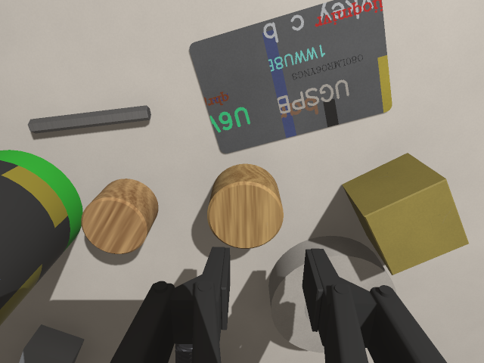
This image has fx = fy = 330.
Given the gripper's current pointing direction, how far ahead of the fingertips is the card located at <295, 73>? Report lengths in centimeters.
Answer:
4.2 cm.
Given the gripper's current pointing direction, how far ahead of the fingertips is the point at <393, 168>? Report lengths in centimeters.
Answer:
3.5 cm.
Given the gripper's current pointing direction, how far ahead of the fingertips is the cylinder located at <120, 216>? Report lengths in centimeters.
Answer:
1.8 cm.
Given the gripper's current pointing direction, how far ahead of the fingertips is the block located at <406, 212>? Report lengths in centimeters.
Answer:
0.8 cm.
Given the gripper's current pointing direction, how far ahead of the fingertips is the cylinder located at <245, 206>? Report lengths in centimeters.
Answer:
1.7 cm.
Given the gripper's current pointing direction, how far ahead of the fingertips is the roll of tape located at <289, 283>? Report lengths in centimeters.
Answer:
2.5 cm.
